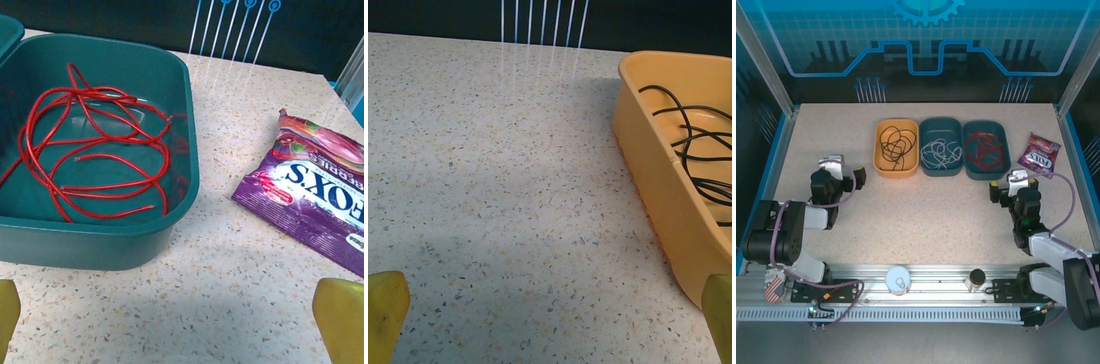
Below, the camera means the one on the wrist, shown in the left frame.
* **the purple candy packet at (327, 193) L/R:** right
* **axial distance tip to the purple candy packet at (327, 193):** 14 centimeters
